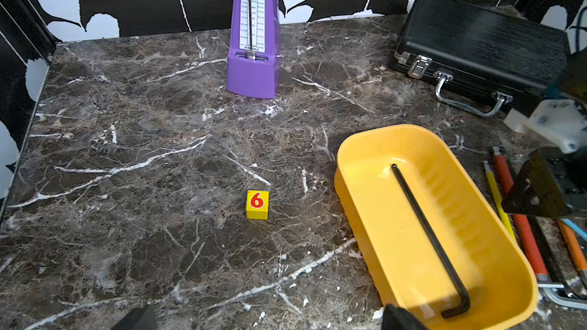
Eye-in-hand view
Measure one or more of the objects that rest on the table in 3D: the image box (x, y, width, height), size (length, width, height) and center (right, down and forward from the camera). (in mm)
- yellow number cube: [246, 190, 23, 30]; [31, 27, 29]; [-48, 55, 347] mm

